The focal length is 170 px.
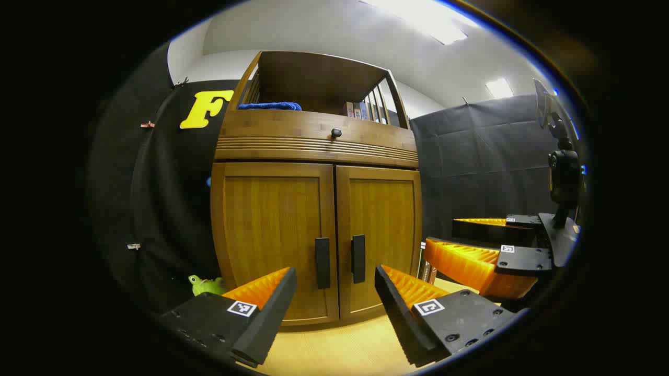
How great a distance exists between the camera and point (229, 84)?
658 millimetres

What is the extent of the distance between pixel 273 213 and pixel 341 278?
0.25 meters

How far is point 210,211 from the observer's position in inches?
11.08

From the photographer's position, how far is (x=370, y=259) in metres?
0.40

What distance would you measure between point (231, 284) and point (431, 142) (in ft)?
5.02

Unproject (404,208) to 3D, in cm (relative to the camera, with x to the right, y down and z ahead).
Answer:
(20.6, 6.0, 45.5)

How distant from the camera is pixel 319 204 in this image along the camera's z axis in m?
0.38

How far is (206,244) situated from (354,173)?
0.75 m

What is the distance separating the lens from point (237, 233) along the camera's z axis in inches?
12.06

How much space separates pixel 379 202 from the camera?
1.403ft

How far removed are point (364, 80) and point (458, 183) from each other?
3.249ft

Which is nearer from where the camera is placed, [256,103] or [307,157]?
[307,157]

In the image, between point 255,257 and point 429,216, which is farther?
point 429,216

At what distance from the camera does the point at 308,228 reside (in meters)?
0.36

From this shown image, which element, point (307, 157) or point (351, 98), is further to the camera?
point (351, 98)

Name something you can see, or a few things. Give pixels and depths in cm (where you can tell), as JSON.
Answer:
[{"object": "green toy", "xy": [206, 284]}, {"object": "cabinet", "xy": [319, 208], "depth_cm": 37.6}, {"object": "round knob", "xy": [336, 133], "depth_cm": 38.1}, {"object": "blue cloth", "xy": [271, 106], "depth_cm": 39.4}]

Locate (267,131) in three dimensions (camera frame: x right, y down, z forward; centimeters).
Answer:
(-15.5, -15.6, 34.8)

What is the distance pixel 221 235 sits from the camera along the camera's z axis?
286 mm
